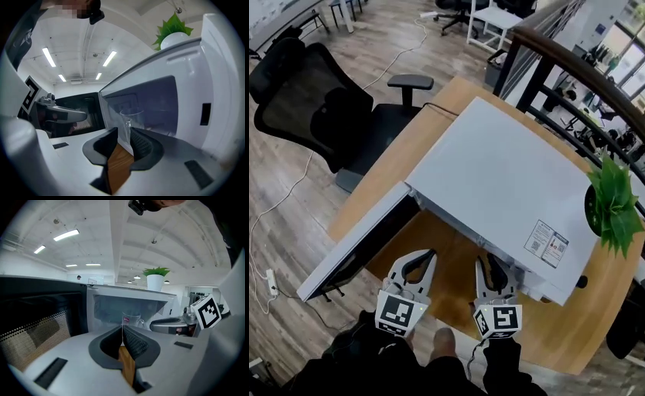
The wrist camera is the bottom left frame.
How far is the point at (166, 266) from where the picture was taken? Roughly 4.26 meters.
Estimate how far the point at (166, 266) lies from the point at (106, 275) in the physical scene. Roughly 5.99 meters.
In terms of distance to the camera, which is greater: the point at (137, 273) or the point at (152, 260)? The point at (137, 273).
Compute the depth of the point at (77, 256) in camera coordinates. Roughly 3.70 meters.
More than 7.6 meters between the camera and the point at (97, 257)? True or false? False.
